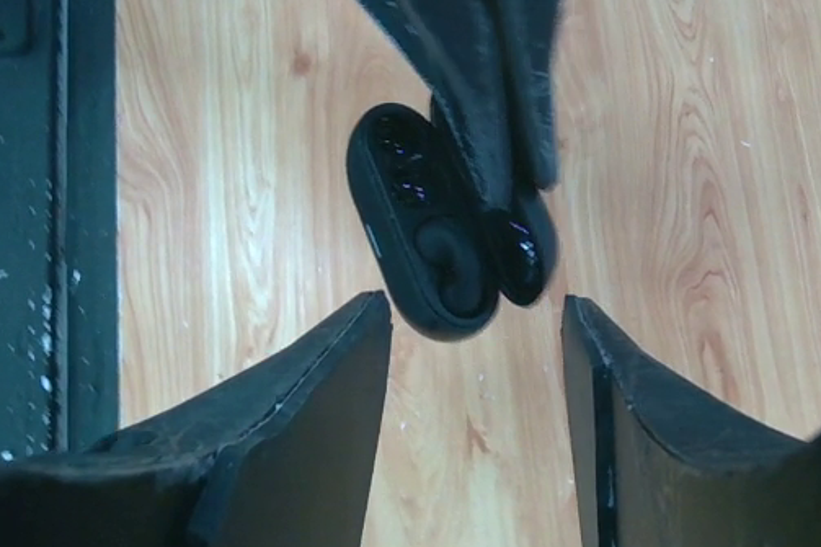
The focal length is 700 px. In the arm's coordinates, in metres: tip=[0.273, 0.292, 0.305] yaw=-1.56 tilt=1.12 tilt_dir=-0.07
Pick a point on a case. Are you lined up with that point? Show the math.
Case: pixel (418, 224)
Going straight down, the gripper lands at: (463, 325)
Gap right in the image: about -0.012 m
Gap up in the image: about 0.026 m
Image right, in the arm's axes = (cos(yaw), sin(yaw)) = (cos(-1.56), sin(-1.56)) = (0.011, -1.000)
Image up, in the arm's axes = (-sin(yaw), cos(yaw)) = (1.000, 0.011)
Move = gap right * image right + gap up * image up = -0.012 * (0.011, -1.000) + 0.026 * (1.000, 0.011) = (0.026, 0.012) m
Target = tip + move = (0.273, 0.292) + (0.026, 0.012) = (0.299, 0.304) m
Distance to move = sqrt(0.026^2 + 0.012^2) = 0.029 m
Lined up (within 0.02 m)? 0.029 >= 0.02, so no
